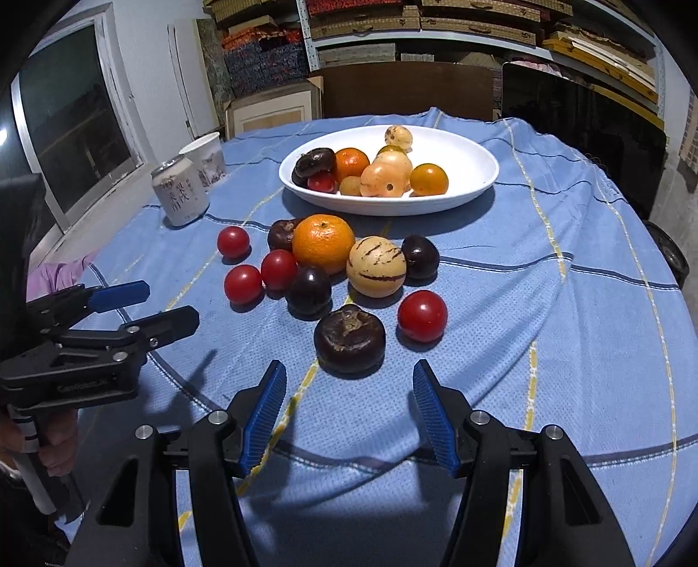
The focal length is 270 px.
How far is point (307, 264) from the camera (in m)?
0.184
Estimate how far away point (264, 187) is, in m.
0.333
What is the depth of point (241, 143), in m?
0.539
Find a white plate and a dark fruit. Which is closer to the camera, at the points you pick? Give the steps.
White plate: pixel (471, 168), depth: about 27.7 cm
Dark fruit: pixel (347, 337), depth: about 14.4 cm
Depths: 14.4 < 27.7
Closer: dark fruit
